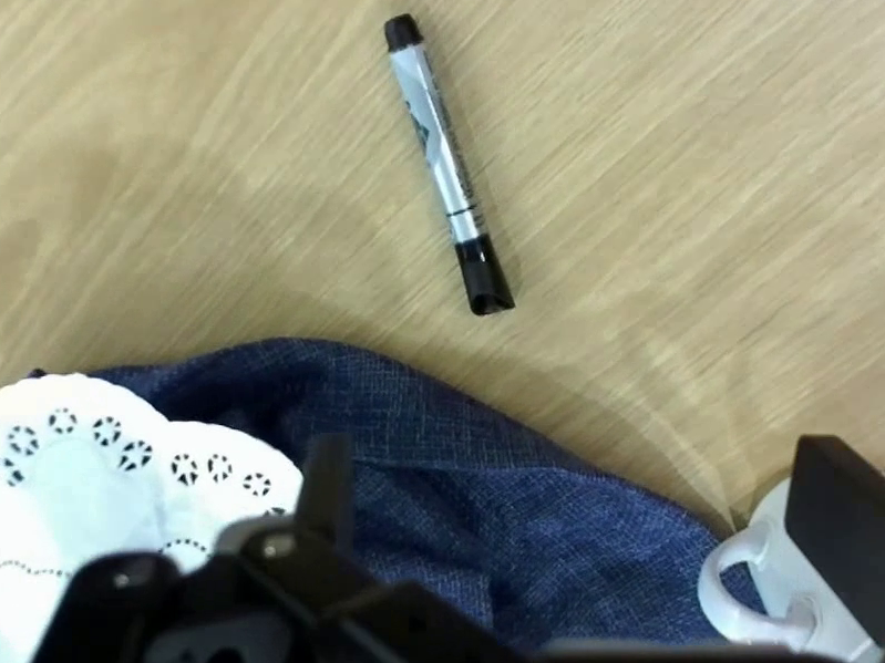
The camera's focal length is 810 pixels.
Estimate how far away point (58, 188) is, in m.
0.384
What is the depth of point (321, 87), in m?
0.362
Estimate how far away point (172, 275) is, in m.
0.397
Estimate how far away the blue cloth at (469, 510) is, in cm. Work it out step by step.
Actual size ≈ 29.7 cm
Endpoints: (184, 362), (716, 639)
Size in pixels = √((716 − 184)² + (639 − 362)²) = 600 px
Distance from the camera = focal length × actual size ÷ size in pixels = 810 × 29.7 ÷ 600 = 40.1 cm
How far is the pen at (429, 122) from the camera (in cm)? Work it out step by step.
Actual size ≈ 13.4 cm
Endpoints: (393, 18), (495, 312)
Size in pixels = √((495 − 393)² + (312 − 18)²) = 311 px
Distance from the camera = focal length × actual size ÷ size in pixels = 810 × 13.4 ÷ 311 = 34.9 cm
